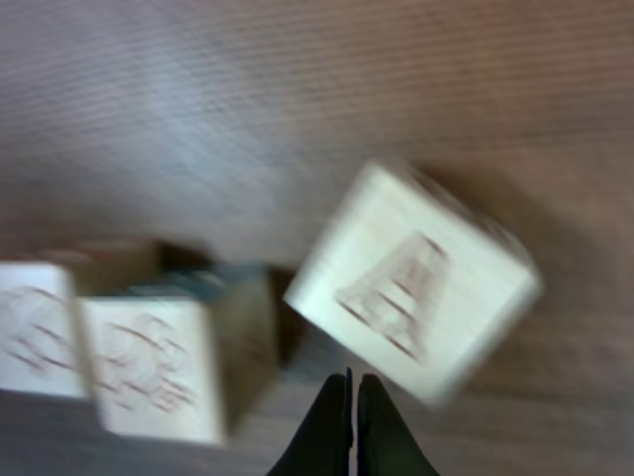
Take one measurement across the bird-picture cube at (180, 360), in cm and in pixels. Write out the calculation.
Physical span ≈ 3.9 cm
Edges: (95, 374), (275, 346)
Span in pixels = √((275 − 95)² + (374 − 346)²) = 182 px
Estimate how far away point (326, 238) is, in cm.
10.4
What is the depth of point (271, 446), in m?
0.119
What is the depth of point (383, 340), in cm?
7.2
